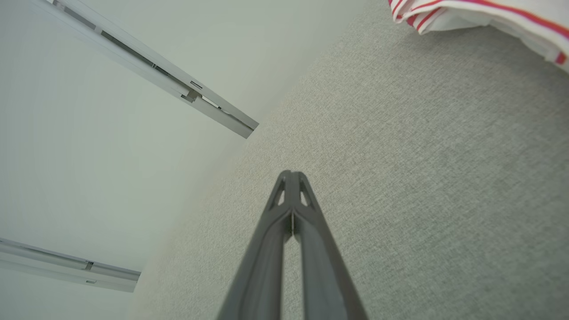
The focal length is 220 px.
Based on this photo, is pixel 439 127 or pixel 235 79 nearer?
pixel 439 127

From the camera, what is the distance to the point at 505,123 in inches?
4.77

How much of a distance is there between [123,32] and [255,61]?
0.345 m

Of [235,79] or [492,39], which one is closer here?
[492,39]

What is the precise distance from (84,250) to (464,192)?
118.2cm

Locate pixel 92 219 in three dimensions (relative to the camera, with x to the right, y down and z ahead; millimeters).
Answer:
(-683, 212, 761)

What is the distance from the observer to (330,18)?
0.607m

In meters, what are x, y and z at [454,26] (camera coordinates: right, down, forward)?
(0.129, -0.102, 0.161)

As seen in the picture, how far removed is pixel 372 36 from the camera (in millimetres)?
264

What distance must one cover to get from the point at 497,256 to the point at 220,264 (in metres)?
0.266

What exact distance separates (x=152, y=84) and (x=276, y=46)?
369mm

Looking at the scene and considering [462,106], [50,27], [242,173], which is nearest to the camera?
[462,106]

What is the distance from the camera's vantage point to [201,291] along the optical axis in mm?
282

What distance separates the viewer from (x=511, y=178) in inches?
4.27

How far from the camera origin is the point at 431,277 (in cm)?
11.6

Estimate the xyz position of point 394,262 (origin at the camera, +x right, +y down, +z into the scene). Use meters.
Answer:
(0.068, 0.063, 0.133)

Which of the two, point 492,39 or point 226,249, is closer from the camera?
point 492,39

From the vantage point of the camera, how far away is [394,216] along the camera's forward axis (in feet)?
0.473

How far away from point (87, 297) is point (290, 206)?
1.125 metres

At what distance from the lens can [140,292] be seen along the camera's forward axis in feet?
1.673

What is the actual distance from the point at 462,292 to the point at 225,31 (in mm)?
680

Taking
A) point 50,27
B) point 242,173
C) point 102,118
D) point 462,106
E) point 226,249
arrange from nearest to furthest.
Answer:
point 462,106 → point 226,249 → point 242,173 → point 50,27 → point 102,118

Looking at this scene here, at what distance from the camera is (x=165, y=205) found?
80.9cm
